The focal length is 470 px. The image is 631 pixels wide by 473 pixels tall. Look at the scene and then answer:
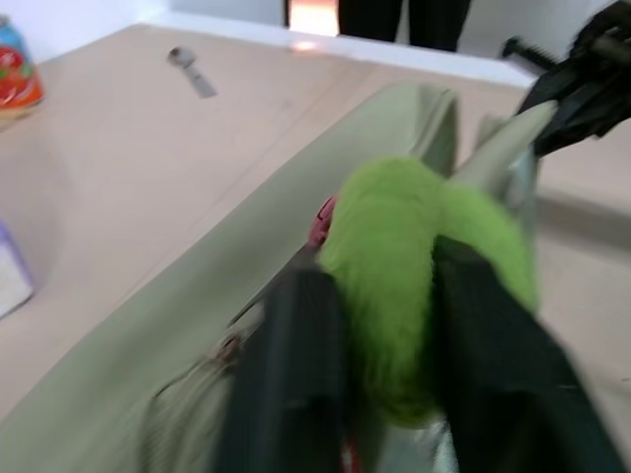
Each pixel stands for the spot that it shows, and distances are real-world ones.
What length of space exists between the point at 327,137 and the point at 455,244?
9.4cm

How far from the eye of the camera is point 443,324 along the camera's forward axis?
69mm

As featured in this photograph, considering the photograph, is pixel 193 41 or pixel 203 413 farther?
pixel 193 41

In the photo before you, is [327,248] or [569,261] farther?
[569,261]

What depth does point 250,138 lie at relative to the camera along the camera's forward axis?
46.2 cm

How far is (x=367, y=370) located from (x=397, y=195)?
3.3 cm

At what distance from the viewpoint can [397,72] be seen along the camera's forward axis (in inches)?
23.77

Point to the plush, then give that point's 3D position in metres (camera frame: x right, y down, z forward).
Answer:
[399, 262], at (0.014, 0.004, 0.076)

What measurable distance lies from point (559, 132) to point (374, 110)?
9.1 centimetres

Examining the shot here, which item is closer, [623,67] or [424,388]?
[424,388]

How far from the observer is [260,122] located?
1.592 feet

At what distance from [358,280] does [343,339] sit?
0.041 feet

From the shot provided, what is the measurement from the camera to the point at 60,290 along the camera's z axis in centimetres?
31.2

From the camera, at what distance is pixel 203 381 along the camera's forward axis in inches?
3.27

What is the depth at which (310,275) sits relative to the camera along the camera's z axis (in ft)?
0.242

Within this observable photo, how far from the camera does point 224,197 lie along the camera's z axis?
38.9cm

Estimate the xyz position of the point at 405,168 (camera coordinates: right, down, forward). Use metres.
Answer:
(0.018, -0.014, 0.091)

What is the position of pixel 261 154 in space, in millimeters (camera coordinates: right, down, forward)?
(-49, -77, 439)
